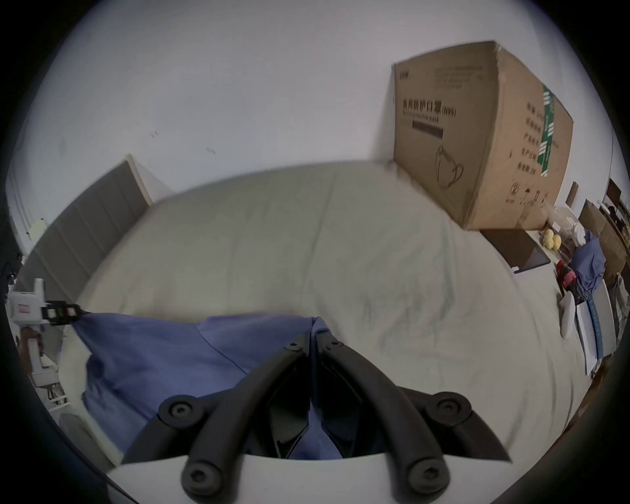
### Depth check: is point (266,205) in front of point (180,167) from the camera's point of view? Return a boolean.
true

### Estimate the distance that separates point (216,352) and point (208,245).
Point (208,245) lies at a distance from point (216,352) of about 30.8 cm.

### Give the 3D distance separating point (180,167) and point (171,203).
distance from point (180,167) to point (171,203) is roughly 23.1 cm

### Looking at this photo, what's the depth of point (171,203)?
Looking through the camera, point (171,203) is about 75.3 cm away.

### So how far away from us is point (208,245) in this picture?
The distance between the lens and point (208,245) is 44.2 cm.

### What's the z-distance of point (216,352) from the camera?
Along the camera's viewing axis, point (216,352) is 22.3 cm out.

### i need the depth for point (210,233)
The picture puts point (210,233) at a depth of 48.1 cm.

